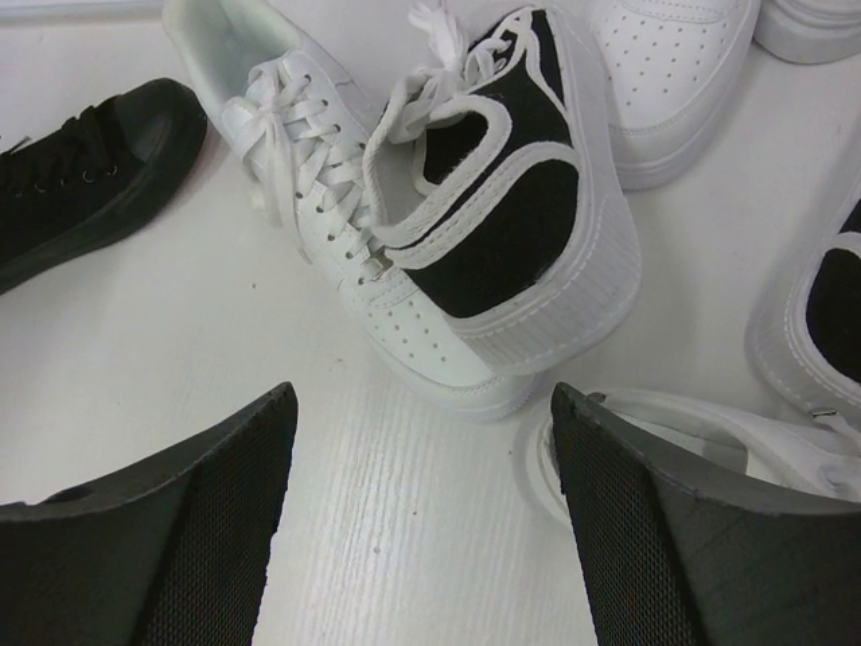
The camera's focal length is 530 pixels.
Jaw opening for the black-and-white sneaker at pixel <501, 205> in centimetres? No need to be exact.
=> 10 cm.
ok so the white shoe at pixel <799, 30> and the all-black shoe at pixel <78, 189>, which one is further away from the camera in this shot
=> The all-black shoe.
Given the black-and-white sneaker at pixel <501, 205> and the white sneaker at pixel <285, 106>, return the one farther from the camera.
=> The white sneaker.
